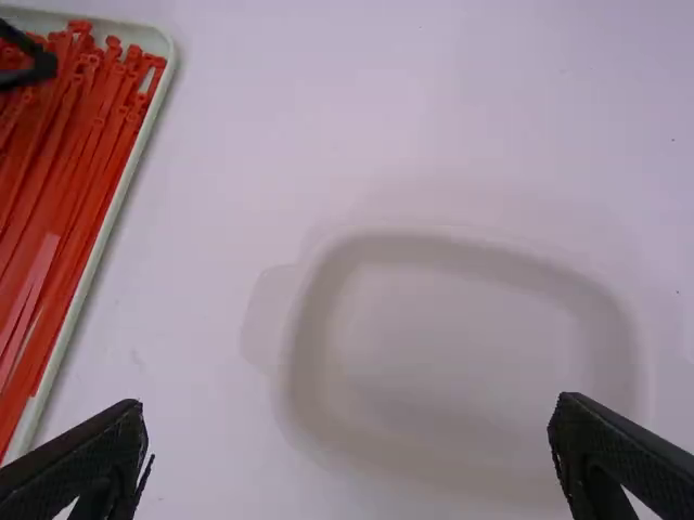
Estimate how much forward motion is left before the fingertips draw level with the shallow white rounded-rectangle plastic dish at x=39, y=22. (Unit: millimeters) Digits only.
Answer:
345
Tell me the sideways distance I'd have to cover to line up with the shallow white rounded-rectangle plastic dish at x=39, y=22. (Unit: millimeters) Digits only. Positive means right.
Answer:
-267
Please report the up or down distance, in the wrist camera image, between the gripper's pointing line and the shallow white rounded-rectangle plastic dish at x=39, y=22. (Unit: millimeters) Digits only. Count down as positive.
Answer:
-102
